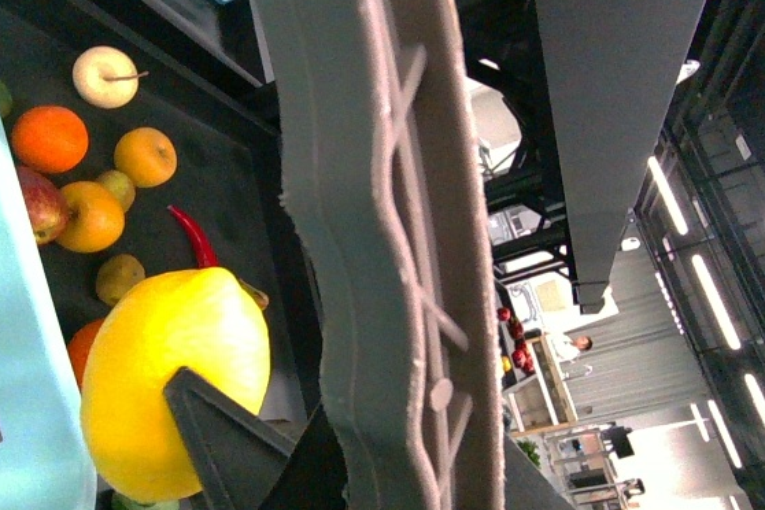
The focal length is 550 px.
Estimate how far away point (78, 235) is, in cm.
58.6
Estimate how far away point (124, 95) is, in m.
0.709
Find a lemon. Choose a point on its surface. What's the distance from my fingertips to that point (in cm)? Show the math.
Where the fingertips would meet: at (387, 366), depth: about 10.2 cm
Lemon: at (195, 320), depth: about 15.5 cm
Forward = object depth - fingertip depth = 15.5 - 10.2 = 5.3 cm
Right of the fingertips: about -5.0 cm
Down from the fingertips: about -0.2 cm
Total distance = sqrt(forward^2 + right^2 + down^2) = sqrt(5.3^2 + (-5.0)^2 + (-0.2)^2) = 7.3 cm
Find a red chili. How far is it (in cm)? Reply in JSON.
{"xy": [204, 252], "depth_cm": 80.8}
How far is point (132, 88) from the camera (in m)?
0.718
